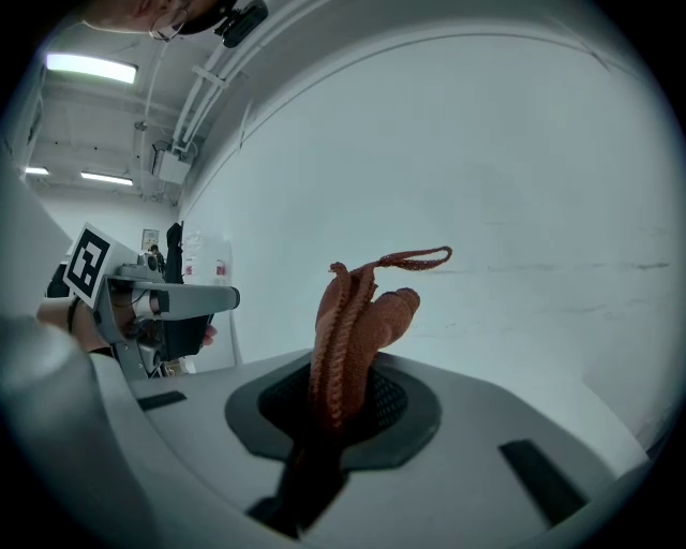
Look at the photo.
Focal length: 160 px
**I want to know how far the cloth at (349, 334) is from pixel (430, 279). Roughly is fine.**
14 in

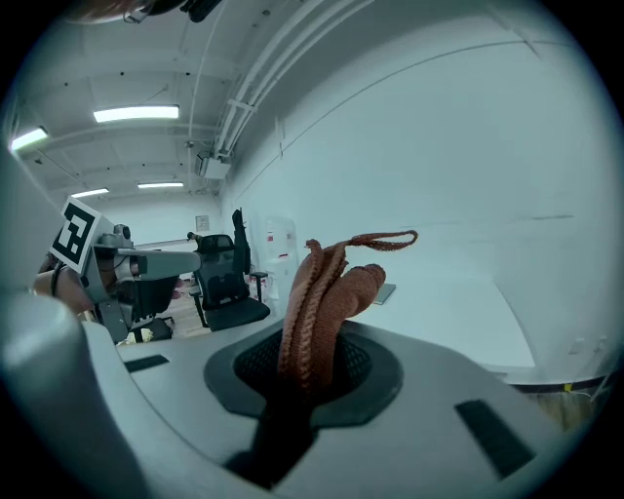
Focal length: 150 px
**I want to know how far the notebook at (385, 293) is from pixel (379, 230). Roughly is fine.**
18 in

